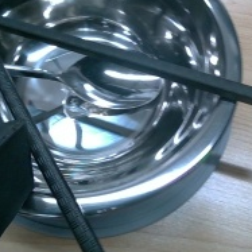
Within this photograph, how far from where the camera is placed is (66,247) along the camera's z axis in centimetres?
13.9

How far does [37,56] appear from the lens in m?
0.16

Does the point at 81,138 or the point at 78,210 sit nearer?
the point at 78,210

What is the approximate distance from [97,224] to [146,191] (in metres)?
0.05

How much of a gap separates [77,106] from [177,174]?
0.07 metres

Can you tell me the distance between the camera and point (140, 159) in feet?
0.43

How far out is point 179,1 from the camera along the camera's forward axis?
5.61 inches

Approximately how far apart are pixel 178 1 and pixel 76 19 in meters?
0.06

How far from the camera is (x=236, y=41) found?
0.401ft

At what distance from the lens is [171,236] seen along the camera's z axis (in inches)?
5.58

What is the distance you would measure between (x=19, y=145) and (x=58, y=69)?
0.08 m

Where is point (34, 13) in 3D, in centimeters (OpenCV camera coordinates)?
(-4.9, -6.0, 15.7)

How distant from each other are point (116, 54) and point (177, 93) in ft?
0.17

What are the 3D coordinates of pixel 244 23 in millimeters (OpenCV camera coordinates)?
(81, -69, 190)

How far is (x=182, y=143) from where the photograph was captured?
0.367 ft

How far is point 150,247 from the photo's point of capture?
0.458ft

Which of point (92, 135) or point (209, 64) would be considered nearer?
point (209, 64)

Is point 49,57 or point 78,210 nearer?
point 78,210

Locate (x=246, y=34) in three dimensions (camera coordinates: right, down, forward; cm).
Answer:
(8.0, -6.1, 18.7)

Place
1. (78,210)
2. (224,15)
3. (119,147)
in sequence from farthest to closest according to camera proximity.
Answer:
(119,147) > (224,15) > (78,210)

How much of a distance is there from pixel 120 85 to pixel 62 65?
33mm

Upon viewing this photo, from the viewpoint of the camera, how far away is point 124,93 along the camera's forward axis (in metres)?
0.15

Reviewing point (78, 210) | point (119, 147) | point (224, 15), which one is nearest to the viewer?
point (78, 210)
